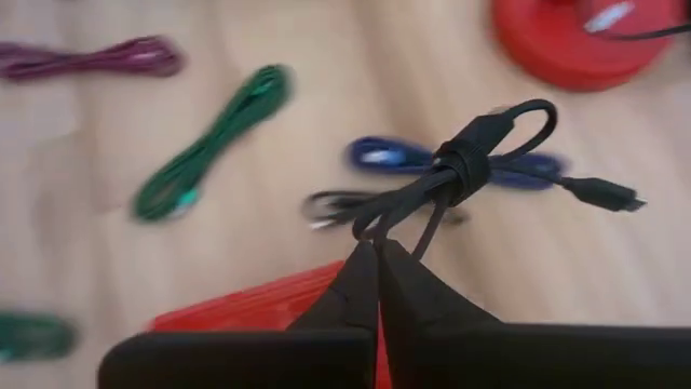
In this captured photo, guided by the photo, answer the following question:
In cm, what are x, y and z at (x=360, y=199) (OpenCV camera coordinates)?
(1.3, 0.2, 27.0)

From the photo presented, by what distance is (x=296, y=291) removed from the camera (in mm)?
227

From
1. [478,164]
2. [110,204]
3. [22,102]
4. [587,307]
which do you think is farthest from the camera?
[22,102]

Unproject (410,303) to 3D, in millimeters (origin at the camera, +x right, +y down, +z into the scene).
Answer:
(13, 21, 68)

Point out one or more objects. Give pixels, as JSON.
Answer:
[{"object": "plug", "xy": [607, 195]}, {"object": "small black USB cable", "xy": [464, 162]}]

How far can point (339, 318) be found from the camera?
6.1cm

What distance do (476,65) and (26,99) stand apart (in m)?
0.389

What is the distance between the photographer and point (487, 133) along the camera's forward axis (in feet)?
0.419

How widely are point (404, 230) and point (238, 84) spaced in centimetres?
18.5

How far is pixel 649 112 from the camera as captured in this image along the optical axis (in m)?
0.285

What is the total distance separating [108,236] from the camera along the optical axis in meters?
0.275

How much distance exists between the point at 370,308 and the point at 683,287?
316 millimetres

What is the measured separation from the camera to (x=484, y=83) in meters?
0.294

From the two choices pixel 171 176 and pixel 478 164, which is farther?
pixel 171 176

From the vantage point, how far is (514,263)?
0.264m

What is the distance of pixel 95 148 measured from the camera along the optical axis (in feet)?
0.950

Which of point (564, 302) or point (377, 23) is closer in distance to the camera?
point (564, 302)

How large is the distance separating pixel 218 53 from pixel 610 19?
12.63 inches
